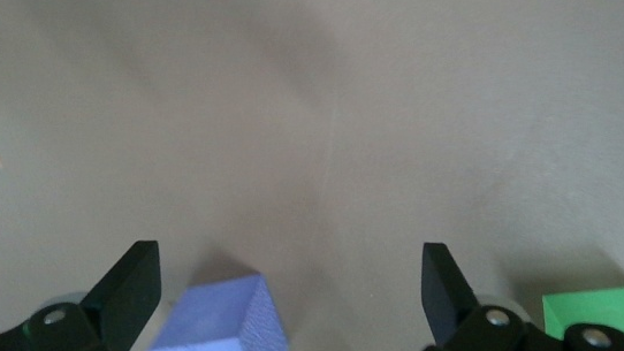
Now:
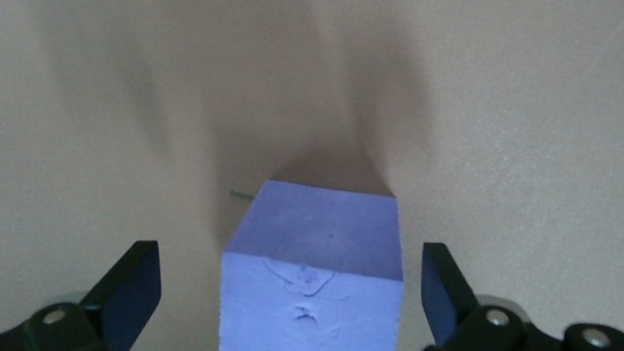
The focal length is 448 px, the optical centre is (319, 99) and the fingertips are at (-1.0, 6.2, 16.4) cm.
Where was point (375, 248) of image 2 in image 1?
[232, 318]
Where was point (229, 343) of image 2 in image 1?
out of view
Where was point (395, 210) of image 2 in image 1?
[255, 284]
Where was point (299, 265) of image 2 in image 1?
[186, 346]
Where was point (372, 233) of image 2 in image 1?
[234, 307]
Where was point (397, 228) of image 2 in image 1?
[251, 298]
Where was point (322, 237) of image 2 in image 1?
[204, 322]
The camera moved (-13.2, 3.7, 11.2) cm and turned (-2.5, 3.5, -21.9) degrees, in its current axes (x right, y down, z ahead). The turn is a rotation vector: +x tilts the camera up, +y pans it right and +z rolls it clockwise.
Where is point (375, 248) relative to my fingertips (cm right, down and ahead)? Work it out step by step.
Match in image 1: (232, 318)
Lens distortion: small
Corrected for the turn = (232, 318) rotated by (2.5, -3.5, 21.9) degrees = (133, 246)
Shift in x = 133 − 375 = -242 px
Pixels from centre = 133 − 319 = -186 px
Depth = (focal length × move right − pixels from centre × move ahead) ÷ shift = (448 × (-13.2) − (-186) × 11.2) ÷ (-242) = (-5913.6 − (-2083.2)) ÷ (-242) = -3830.4 ÷ (-242) = 15.8 cm
Right of the camera = (x − centre x) × depth ÷ focal length = (375 − 319) × 15.8 ÷ 448 = 2.0 cm
Down from the camera = (y − centre y) × depth ÷ focal length = (248 − 99) × 15.8 ÷ 448 = 5.3 cm
Offset = (right, down, depth) − fingertips = (2.0, 5.3, 15.8) − (-1.0, 6.2, 16.4) = (3.0, -0.9, -0.6) cm
If I closed now, would that point be between the fingertips? maybe
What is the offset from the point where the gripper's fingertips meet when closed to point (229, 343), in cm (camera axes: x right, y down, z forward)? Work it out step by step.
Match in image 1: out of view, so can't triangulate
Depth by eye ≈ 15.2 cm
Right of the camera = (x − centre x) × depth ÷ focal length = (229 − 319) × 15.2 ÷ 448 = -3.1 cm
Down from the camera = (y − centre y) × depth ÷ focal length = (343 − 99) × 15.2 ÷ 448 = 8.3 cm
Offset = (right, down, depth) − fingertips = (-3.1, 8.3, 15.2) − (-1.0, 6.2, 16.4) = (-2.1, 2.1, -1.2) cm
If I closed now, would that point be between the fingertips? no
